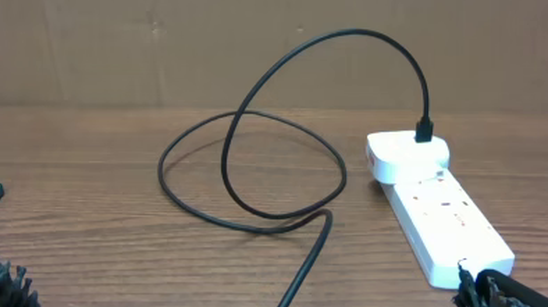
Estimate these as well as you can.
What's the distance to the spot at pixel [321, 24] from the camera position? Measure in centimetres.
Around 57.7 cm.

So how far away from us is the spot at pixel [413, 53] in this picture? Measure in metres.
Around 0.591 m.

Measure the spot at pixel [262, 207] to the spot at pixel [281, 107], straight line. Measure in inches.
Around 9.3 in.

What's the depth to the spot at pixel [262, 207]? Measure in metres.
Around 0.430 m.

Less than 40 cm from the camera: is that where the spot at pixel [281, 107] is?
Nope.

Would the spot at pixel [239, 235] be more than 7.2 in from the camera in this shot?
Yep.

